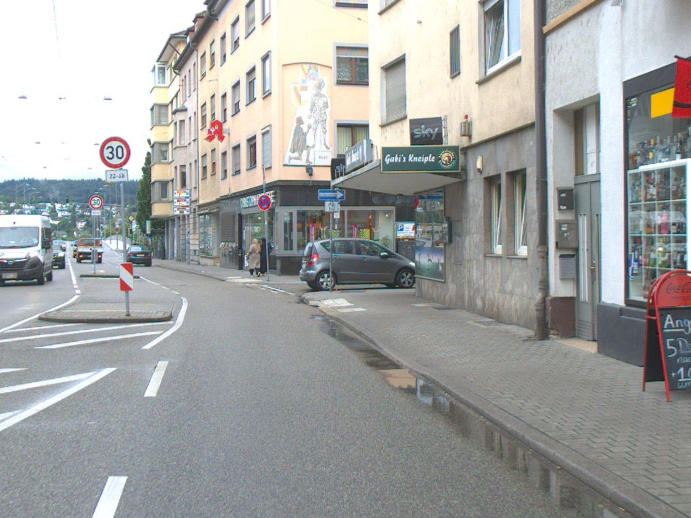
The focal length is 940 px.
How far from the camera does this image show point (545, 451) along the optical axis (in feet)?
23.1

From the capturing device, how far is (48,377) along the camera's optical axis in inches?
417

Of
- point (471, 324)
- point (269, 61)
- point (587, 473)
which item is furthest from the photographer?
point (269, 61)

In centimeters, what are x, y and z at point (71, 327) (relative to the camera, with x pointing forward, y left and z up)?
(1666, 488, -116)

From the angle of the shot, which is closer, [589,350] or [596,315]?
[589,350]

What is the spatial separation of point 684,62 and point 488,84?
7.37 meters

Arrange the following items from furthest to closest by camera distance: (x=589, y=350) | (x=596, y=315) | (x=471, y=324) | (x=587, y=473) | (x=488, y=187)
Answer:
(x=488, y=187) → (x=471, y=324) → (x=596, y=315) → (x=589, y=350) → (x=587, y=473)

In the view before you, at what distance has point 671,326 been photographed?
8.75m

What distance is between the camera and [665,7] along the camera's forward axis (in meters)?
10.5

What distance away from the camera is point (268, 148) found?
1635 inches

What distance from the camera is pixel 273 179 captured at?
4059 cm

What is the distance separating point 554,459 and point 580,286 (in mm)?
7329

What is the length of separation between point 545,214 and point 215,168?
4552 cm

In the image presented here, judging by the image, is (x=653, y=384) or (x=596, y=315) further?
(x=596, y=315)

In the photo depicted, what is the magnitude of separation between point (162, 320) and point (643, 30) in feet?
33.7

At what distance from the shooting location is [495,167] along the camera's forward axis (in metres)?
17.1

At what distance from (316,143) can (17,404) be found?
31.7 metres

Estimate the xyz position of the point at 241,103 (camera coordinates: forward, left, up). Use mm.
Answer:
(47774, 5295, 7534)

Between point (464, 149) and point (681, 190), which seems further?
point (464, 149)

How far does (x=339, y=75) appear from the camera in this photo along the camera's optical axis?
40838 millimetres

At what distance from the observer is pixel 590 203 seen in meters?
13.4

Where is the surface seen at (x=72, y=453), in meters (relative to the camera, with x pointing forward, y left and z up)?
(6.91, 2.01, -1.37)

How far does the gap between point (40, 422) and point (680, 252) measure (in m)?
6.80
